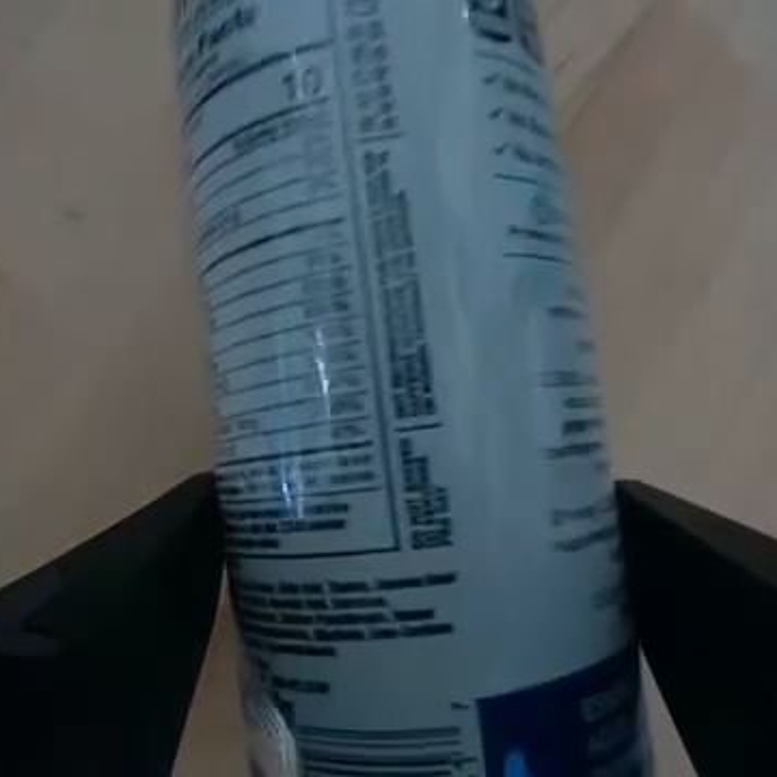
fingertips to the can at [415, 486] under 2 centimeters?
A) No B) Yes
A
